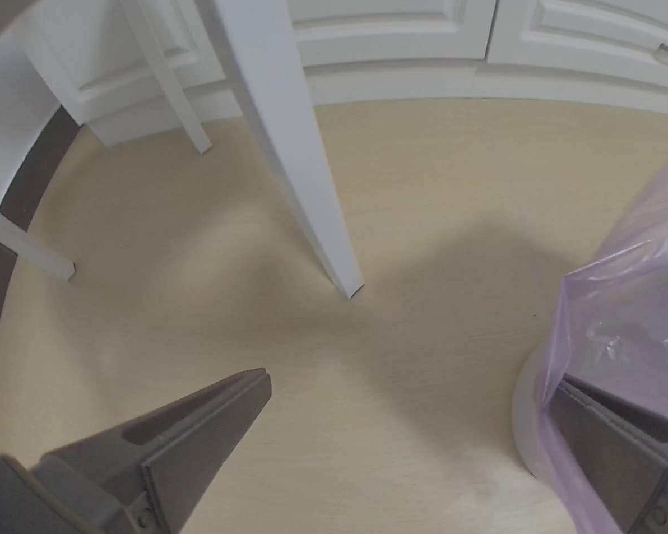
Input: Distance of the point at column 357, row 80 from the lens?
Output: It's roughly 42.1 cm from the lens.
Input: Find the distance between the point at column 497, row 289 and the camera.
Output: Estimated at 29.7 cm.
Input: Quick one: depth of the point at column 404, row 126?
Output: I'd estimate 42.4 cm.
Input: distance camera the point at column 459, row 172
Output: 37.0 cm.
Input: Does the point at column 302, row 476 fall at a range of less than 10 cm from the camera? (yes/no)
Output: no
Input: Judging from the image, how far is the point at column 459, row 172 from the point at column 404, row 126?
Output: About 12.6 cm, straight-line.
